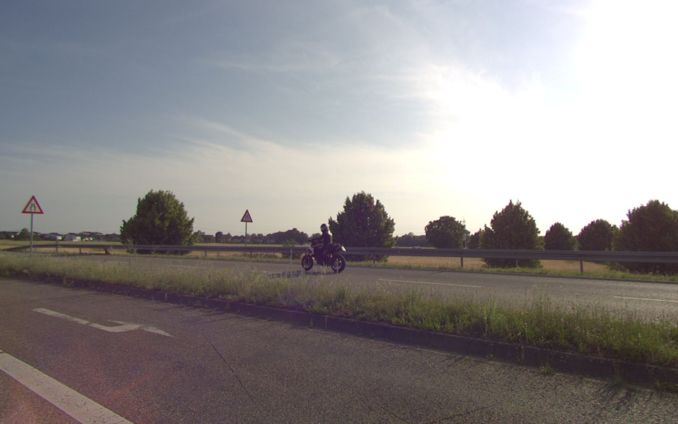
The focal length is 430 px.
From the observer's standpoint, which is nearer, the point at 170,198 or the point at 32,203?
the point at 32,203

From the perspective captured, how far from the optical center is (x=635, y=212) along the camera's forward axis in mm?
37426

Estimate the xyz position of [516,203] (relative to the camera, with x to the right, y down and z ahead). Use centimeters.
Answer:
(1340, -63, 3285)

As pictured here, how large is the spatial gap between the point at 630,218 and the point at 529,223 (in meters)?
12.3

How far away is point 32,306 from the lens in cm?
913

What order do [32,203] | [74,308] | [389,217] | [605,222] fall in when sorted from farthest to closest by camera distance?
[605,222], [389,217], [32,203], [74,308]

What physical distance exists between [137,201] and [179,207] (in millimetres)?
3424

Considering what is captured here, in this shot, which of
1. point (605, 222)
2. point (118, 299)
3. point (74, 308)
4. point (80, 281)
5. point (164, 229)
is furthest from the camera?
point (605, 222)

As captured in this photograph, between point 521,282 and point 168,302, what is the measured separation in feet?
30.6

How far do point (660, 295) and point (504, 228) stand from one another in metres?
23.4

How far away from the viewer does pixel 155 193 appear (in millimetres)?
36201

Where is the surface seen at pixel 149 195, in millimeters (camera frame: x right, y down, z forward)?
(-16151, -1412, 36218)

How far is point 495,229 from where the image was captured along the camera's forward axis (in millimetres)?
32439

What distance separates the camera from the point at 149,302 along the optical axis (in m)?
9.43

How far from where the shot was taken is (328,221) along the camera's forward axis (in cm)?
3128

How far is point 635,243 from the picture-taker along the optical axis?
36.6 m

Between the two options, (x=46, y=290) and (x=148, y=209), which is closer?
(x=46, y=290)

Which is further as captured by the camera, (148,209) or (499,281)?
(148,209)

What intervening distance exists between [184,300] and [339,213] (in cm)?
2438

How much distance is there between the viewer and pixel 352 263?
14918mm

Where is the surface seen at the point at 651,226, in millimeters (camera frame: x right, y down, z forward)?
(25895, 1233, 36271)

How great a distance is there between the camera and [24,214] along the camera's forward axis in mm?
16760

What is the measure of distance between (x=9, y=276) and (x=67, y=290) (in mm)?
5998
